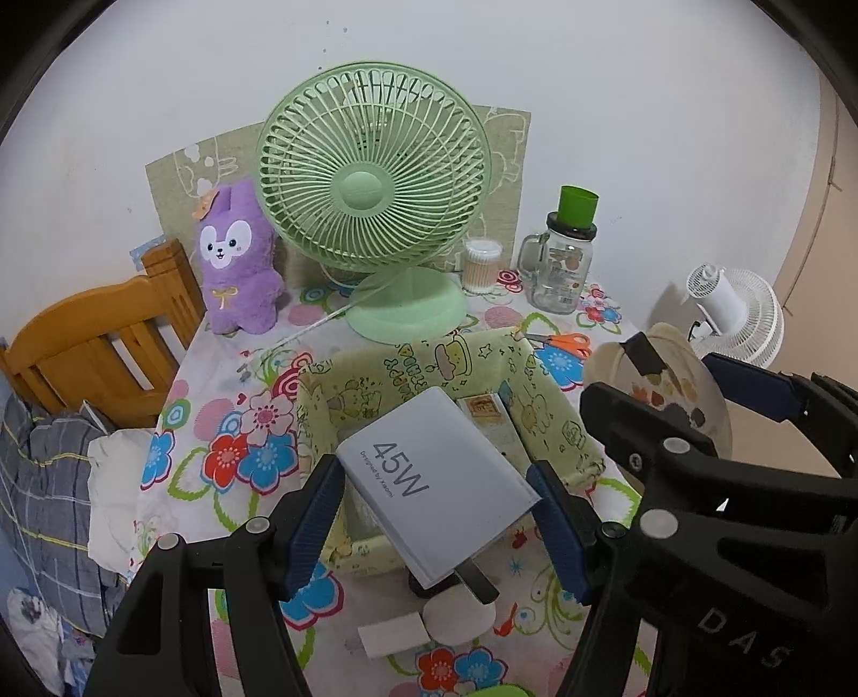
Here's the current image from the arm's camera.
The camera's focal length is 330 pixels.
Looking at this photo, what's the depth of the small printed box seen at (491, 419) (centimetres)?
30.7cm
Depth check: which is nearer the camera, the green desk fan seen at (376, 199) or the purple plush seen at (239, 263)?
The green desk fan
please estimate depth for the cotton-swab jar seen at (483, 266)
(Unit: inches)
18.3in
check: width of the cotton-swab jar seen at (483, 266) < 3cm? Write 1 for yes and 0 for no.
0
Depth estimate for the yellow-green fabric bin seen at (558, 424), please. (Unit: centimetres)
23.9cm
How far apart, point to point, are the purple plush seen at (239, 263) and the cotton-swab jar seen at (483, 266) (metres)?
0.347m
